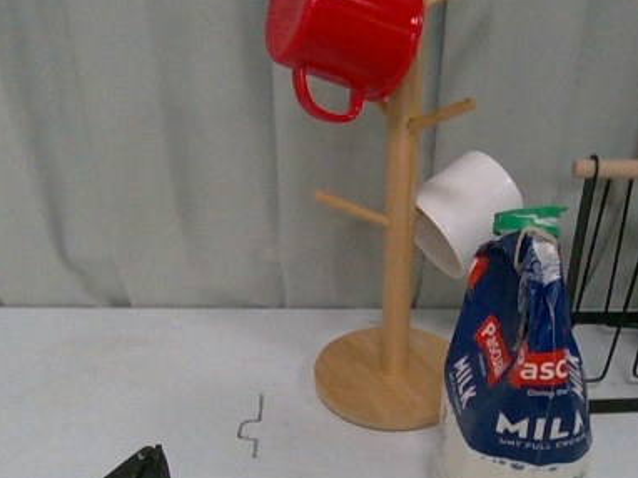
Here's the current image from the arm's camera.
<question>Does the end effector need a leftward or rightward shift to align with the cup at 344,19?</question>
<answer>left</answer>
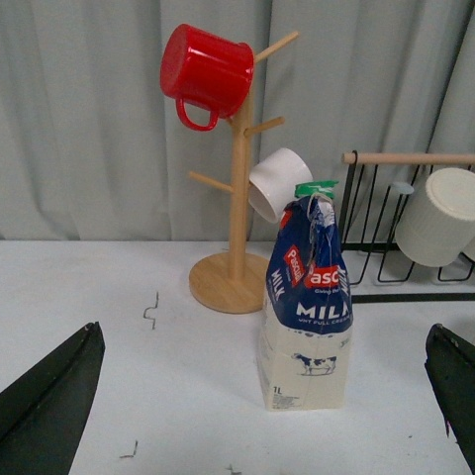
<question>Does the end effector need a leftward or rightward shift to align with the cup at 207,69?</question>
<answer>left</answer>
